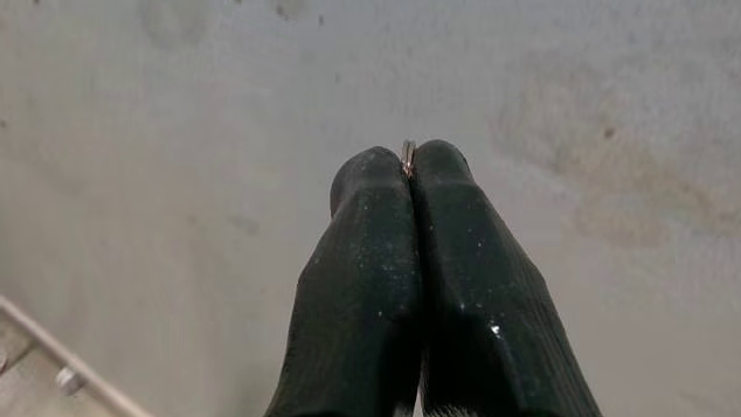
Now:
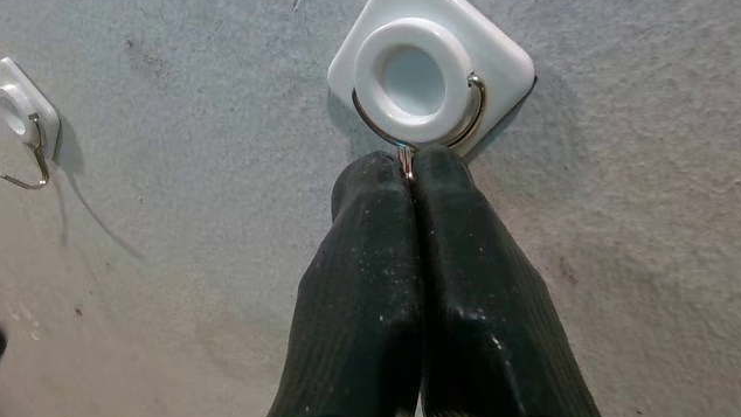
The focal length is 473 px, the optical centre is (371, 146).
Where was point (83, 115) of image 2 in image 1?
out of view
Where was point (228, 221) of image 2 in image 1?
out of view
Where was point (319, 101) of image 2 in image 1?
out of view
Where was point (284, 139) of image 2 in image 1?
out of view
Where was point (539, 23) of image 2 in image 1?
out of view
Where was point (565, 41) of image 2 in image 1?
out of view
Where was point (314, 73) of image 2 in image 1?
out of view
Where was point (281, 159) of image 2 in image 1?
out of view
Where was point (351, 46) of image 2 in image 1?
out of view
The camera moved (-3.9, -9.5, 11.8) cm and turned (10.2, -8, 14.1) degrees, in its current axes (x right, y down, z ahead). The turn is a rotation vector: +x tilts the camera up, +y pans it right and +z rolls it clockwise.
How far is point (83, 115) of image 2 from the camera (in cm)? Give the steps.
Match in image 1: out of view, so can't triangulate
Estimated depth ≈ 21.5 cm
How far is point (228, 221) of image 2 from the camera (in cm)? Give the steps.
Match in image 1: out of view, so can't triangulate
Estimated depth ≈ 18.5 cm
